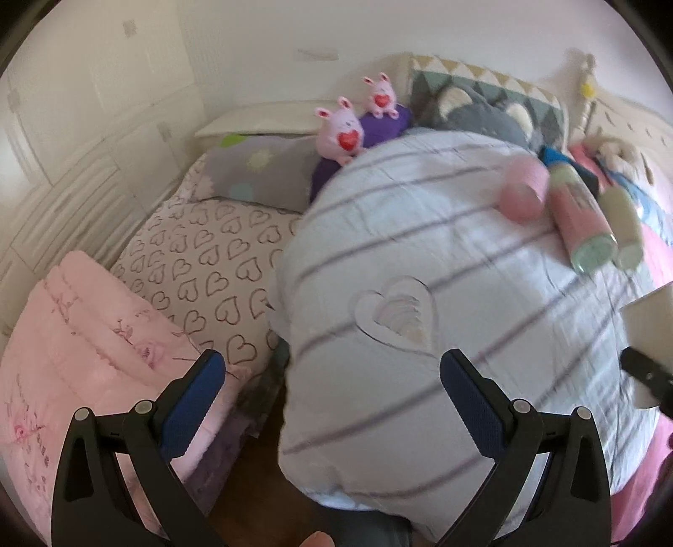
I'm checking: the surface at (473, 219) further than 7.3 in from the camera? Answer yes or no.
Yes.

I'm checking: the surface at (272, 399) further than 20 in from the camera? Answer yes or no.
Yes.

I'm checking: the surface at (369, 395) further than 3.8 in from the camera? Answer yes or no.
Yes.

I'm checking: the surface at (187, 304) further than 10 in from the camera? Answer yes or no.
Yes.

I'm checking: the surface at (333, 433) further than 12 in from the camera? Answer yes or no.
No.

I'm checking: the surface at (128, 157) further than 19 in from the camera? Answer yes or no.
Yes.

